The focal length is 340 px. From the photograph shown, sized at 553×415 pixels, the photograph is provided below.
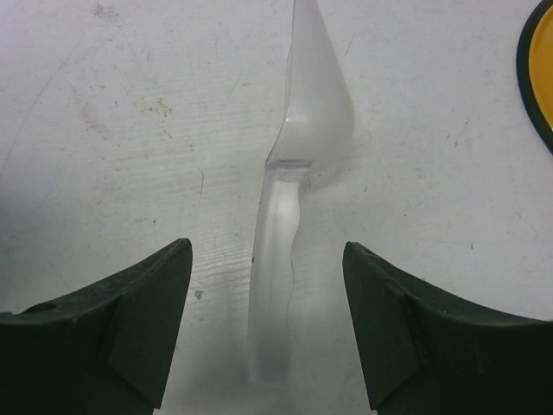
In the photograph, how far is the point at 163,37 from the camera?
0.813ft

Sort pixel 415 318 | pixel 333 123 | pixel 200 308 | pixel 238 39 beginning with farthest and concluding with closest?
pixel 238 39 > pixel 333 123 > pixel 200 308 > pixel 415 318

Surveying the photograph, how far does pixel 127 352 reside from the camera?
0.083 m

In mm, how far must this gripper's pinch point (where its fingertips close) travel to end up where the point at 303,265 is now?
58

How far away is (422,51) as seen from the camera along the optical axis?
0.245 m

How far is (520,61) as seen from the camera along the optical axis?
240mm

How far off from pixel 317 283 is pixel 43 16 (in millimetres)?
278

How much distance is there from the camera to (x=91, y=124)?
0.747ft

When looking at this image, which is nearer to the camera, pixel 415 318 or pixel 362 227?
pixel 415 318

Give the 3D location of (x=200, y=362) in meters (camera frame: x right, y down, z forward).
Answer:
(-0.041, 0.086, 0.186)

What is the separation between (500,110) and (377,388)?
8.52 inches

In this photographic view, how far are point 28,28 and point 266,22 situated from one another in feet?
0.581

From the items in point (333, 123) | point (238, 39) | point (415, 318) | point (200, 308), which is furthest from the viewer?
point (238, 39)

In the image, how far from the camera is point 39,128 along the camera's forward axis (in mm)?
227

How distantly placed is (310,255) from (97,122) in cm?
16.7

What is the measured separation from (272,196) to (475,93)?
161 mm

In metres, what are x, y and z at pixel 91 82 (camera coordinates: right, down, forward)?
(-0.129, -0.087, 0.237)

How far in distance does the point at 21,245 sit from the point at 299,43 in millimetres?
227

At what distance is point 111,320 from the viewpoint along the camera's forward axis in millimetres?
74

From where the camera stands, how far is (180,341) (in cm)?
18.9

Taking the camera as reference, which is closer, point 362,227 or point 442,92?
point 362,227

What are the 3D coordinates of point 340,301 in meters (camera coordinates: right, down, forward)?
(0.038, 0.055, 0.196)

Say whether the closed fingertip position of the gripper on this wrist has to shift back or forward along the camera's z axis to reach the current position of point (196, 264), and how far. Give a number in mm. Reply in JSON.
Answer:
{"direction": "forward", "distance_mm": 52}

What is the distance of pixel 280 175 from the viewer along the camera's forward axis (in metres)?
0.217

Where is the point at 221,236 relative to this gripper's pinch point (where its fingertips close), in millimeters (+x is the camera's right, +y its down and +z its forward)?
(-29, 0, 57)

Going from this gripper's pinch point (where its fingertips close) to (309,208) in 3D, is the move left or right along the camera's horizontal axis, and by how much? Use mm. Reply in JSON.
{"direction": "right", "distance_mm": 25}
